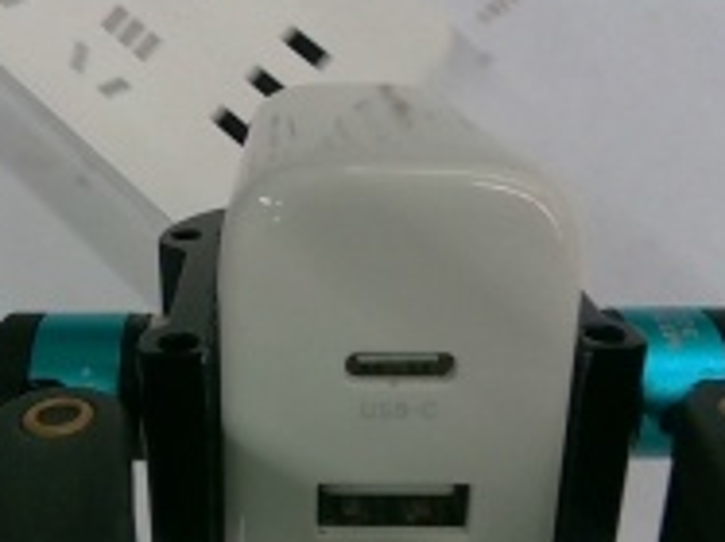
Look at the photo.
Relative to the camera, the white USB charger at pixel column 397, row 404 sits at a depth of 8 cm.
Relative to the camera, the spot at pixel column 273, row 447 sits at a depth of 8 cm.
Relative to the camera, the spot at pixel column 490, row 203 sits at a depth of 7 cm.
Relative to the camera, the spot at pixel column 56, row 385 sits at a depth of 8 cm.
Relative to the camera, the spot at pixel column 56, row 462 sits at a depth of 6 cm.
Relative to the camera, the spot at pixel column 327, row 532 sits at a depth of 8 cm.
